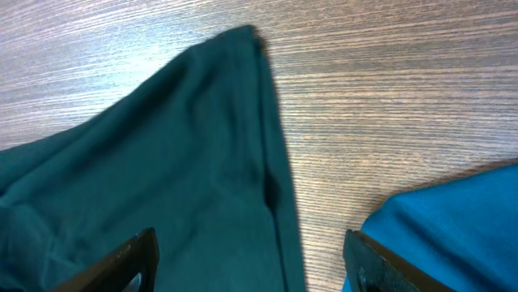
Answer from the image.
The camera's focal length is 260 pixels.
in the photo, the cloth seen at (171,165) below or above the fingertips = above
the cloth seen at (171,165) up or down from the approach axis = down
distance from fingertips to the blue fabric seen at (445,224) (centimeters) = 11.6
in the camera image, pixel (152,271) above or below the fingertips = below
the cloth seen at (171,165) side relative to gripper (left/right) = left
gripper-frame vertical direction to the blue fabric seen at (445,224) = down
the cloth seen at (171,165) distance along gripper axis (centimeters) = 11.7
